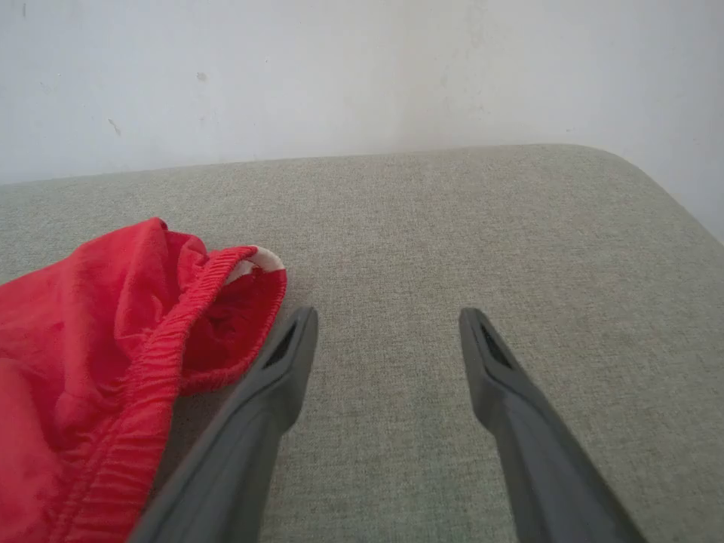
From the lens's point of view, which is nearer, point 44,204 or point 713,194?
point 44,204

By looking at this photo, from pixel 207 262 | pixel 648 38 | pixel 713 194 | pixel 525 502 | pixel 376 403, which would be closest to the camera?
pixel 525 502

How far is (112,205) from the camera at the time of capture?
31.0cm

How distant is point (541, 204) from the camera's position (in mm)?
279

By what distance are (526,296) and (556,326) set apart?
0.02 m

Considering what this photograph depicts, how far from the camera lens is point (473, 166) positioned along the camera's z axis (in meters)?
0.33

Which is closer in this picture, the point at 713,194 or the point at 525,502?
the point at 525,502

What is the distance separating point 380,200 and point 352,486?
20.0 centimetres

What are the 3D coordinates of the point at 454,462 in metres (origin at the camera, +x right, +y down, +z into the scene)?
(0.038, 0.078, 0.150)

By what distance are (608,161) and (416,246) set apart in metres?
0.24

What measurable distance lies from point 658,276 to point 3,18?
24.56 inches

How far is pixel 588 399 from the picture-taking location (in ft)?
0.54

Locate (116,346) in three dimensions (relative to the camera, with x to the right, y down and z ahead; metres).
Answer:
(-0.104, 0.032, 0.164)

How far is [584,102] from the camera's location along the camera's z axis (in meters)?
0.43

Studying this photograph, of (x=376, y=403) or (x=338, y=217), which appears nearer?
(x=376, y=403)

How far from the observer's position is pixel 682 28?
1.205 ft

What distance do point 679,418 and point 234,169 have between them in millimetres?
366

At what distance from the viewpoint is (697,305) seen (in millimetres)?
204

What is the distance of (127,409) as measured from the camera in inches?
5.47

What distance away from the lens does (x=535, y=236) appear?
0.816ft

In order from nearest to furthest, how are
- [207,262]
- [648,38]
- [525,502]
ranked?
1. [525,502]
2. [207,262]
3. [648,38]

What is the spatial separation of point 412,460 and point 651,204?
286mm

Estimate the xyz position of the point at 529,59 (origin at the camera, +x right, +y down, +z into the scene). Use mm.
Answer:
(186, -237, 398)
